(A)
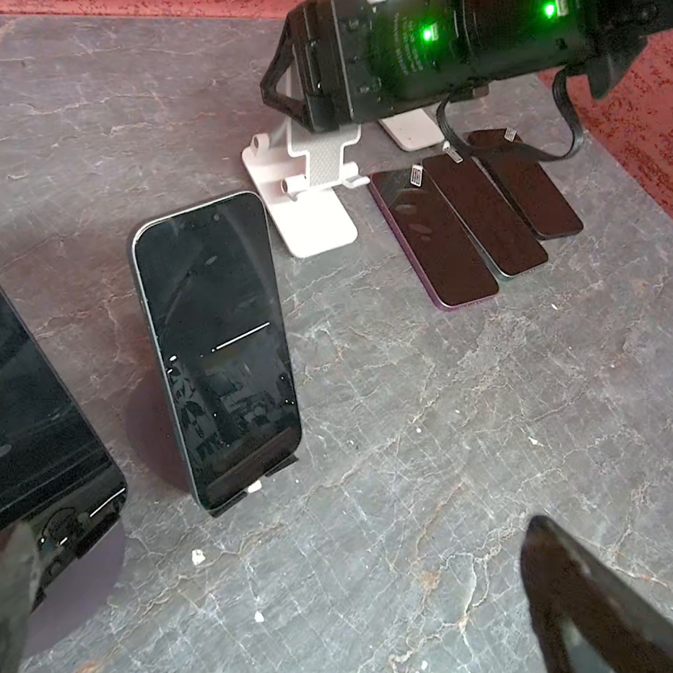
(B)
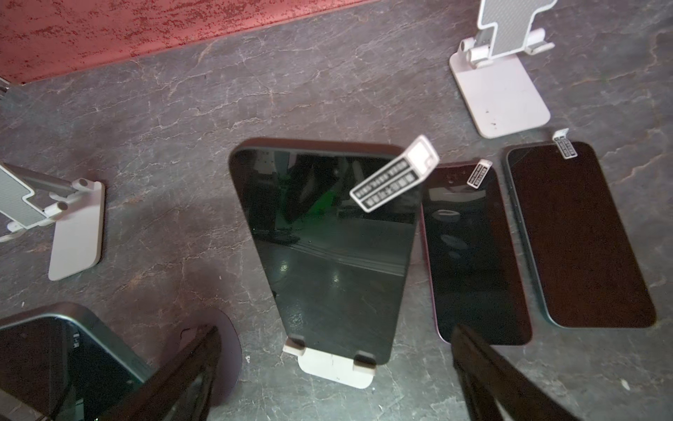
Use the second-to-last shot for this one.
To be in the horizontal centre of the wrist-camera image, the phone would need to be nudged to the right.
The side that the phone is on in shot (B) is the right.
